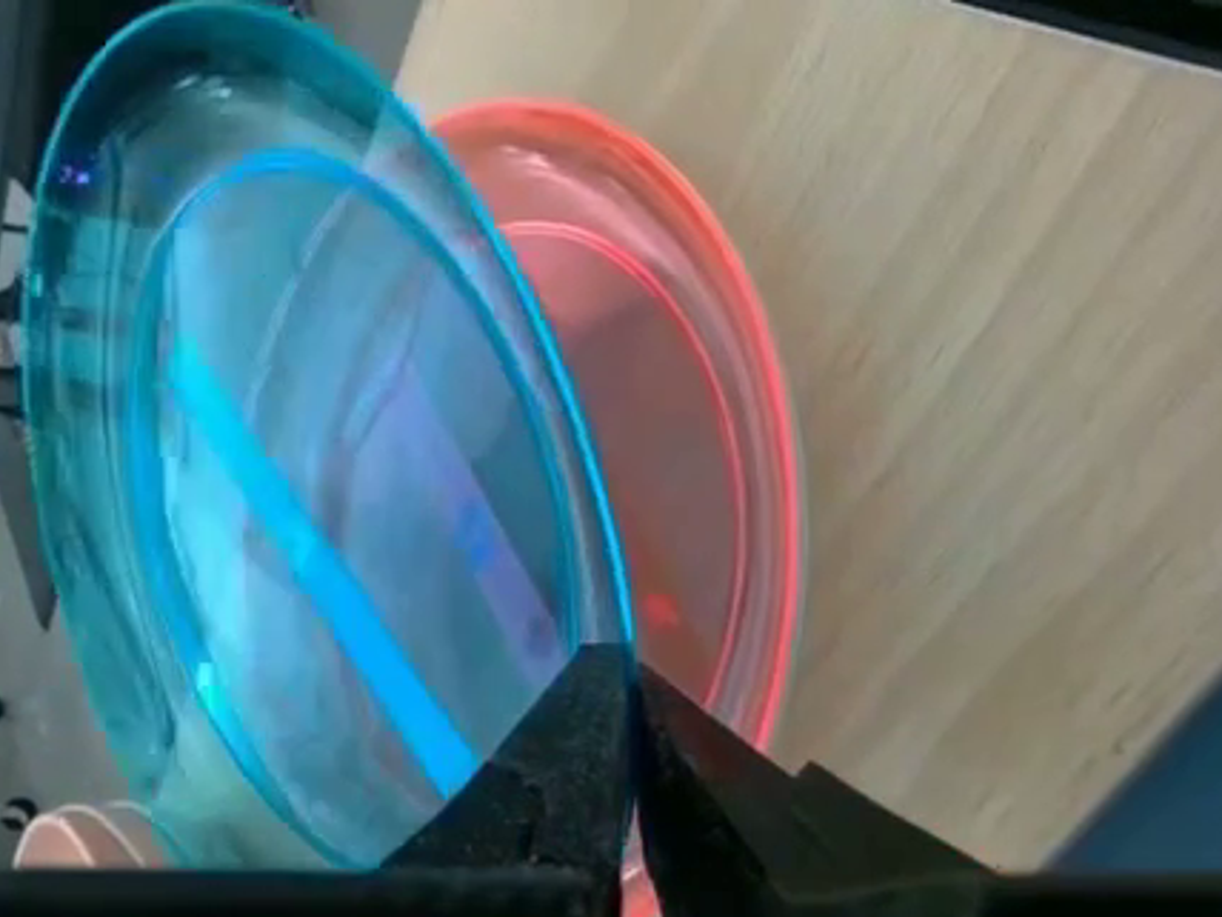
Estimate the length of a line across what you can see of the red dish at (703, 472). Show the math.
True size ≈ 10.7 cm
Edge pixels: (551, 100), (785, 686)
Apparent size = √((785 - 551)² + (686 - 100)²) = 631 px
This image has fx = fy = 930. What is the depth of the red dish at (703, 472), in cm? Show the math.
Depth = focal length · true size / apparent size = 930 · 10.7 / 631 = 15.8 cm
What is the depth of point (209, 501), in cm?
17.4
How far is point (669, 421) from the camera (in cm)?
14.9
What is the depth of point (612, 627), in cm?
12.9
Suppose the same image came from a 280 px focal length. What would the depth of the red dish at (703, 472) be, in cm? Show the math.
Depth = focal length · true size / apparent size = 280 · 10.7 / 631 = 4.7 cm
